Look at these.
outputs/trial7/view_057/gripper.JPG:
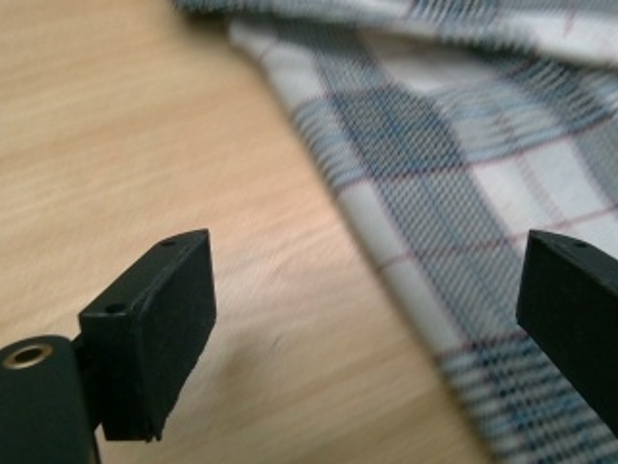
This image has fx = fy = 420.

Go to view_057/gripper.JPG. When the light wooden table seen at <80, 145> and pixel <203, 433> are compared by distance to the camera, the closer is pixel <203, 433>.
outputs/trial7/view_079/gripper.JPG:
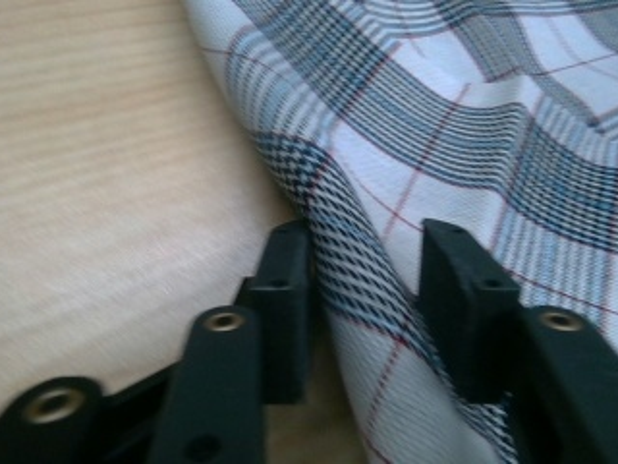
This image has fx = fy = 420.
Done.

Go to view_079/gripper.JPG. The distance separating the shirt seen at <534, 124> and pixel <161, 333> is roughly 14 centimeters.
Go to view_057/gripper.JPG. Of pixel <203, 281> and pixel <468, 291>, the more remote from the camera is pixel <468, 291>.
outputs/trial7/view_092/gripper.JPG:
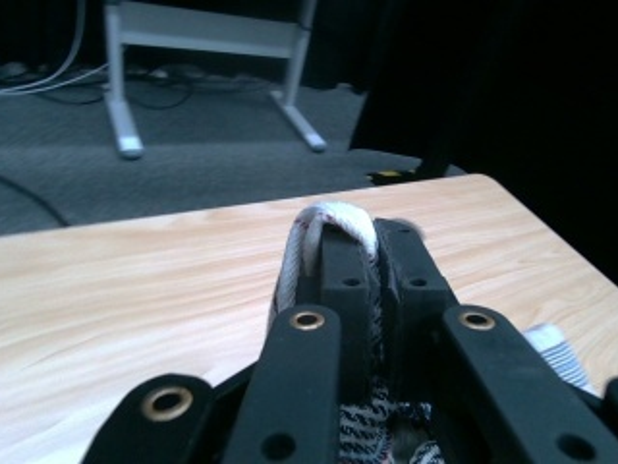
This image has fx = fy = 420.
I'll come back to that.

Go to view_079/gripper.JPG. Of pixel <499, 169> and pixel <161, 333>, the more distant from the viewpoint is pixel <499, 169>.
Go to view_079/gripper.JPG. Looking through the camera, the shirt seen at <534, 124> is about 15 centimeters away.
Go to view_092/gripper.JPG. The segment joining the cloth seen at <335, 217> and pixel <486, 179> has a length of 64 centimeters.
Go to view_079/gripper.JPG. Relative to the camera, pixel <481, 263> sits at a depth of 8 centimeters.
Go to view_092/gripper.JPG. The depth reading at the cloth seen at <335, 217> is 9 centimeters.
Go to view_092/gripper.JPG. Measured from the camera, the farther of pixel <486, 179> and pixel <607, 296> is pixel <486, 179>.
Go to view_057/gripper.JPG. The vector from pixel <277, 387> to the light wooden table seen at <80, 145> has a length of 11 centimeters.
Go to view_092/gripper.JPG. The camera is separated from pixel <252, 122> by 183 centimeters.
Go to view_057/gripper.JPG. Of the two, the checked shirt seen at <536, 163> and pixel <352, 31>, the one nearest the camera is the checked shirt seen at <536, 163>.
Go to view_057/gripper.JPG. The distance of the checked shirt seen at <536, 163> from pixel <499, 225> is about 3 centimeters.
